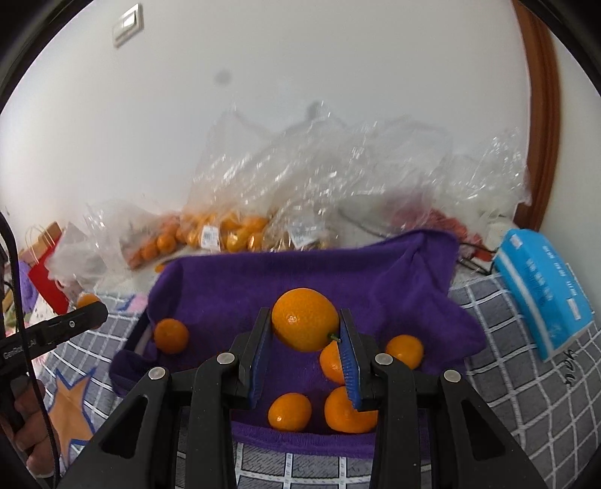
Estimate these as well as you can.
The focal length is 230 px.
What's the spatial distance between the round orange at (303, 316) and the purple towel at (393, 284)?
6.4 inches
How wide should I open the fingers to get around the round orange at (303, 316)?
1.2 inches
What's nearer the camera in this picture, the purple towel at (393, 284) or the small orange at (289, 413)?
The small orange
Guess how far the round orange at (303, 316) is from the lens.
4.0 inches
